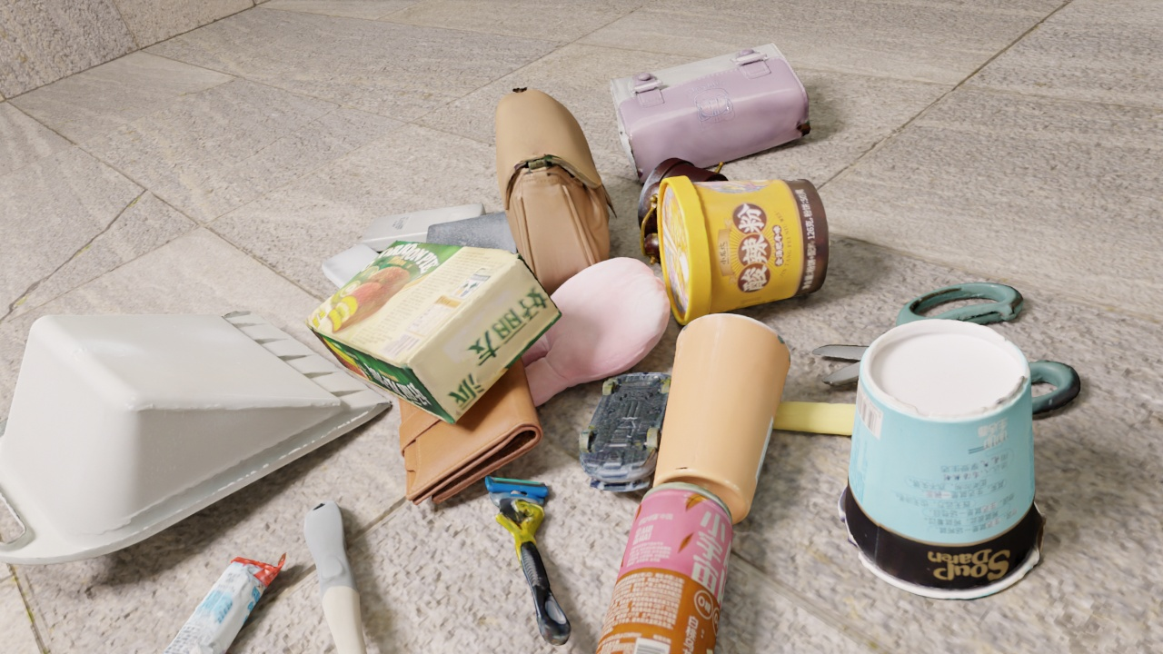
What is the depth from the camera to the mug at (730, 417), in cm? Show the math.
Opposite edges: (742, 315), (700, 486)
Physical size across the line of sight ≈ 11.3 cm
Size in pixels = √((742 - 700)² + (486 - 315)²) = 176 px
Focal length ≈ 830 px
Depth = focal length × physical size / size in pixels = 830 × 11.3 / 176 = 53.3 cm
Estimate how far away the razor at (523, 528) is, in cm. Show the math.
Opposite edges: (512, 479), (563, 644)
Physical size across the line of sight ≈ 10.5 cm
Size in pixels = √((563 - 512)² + (644 - 479)²) = 173 px
Depth = focal length × physical size / size in pixels = 830 × 10.5 / 173 = 50.4 cm
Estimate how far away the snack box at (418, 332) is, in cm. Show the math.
Opposite edges: (375, 385), (510, 252)
Physical size across the line of sight ≈ 14.9 cm
Size in pixels = √((510 - 375)² + (385 - 252)²) = 190 px
Depth = focal length × physical size / size in pixels = 830 × 14.9 / 190 = 65.1 cm
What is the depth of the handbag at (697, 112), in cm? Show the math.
Opposite edges: (619, 134), (806, 91)
Physical size across the line of sight ≈ 21.4 cm
Size in pixels = √((806 - 619)² + (134 - 91)²) = 192 px
Depth = focal length × physical size / size in pixels = 830 × 21.4 / 192 = 92.5 cm
